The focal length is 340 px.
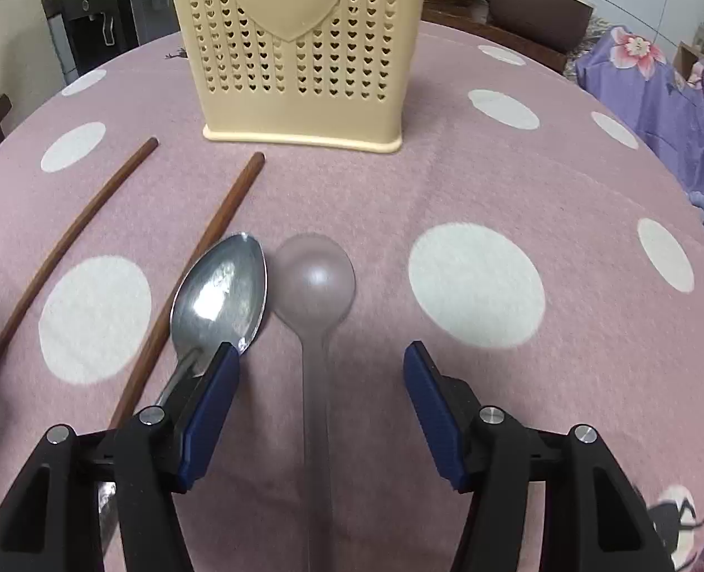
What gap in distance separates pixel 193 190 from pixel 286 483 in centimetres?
15.6

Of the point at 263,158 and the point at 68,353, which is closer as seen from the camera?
the point at 68,353

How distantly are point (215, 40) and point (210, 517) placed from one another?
0.22 m

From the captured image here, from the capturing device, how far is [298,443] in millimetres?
110

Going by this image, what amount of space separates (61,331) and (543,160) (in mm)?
321

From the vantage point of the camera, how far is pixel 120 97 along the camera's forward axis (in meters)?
0.24

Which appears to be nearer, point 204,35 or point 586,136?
point 204,35

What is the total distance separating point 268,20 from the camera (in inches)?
5.11

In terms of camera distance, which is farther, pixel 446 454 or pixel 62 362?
pixel 62 362

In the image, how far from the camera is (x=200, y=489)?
96 mm

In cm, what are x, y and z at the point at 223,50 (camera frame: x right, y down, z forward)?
(-6.9, -12.9, 14.6)

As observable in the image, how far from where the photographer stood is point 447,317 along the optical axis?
141mm

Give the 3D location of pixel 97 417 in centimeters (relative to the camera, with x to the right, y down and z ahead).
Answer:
(-10.0, 5.6, 10.2)

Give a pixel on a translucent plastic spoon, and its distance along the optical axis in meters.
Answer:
(315, 292), 0.142 meters

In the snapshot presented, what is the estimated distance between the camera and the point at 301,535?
0.09 meters

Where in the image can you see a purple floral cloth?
[700, 136]

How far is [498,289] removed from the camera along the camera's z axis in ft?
0.49

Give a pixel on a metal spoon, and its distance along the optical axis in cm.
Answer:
[221, 292], 12.2 cm

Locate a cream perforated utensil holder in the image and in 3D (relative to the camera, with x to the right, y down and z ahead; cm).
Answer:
(299, 24), at (-2.4, -12.9, 13.2)

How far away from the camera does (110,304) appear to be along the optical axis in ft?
0.43

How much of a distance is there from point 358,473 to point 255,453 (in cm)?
3.6
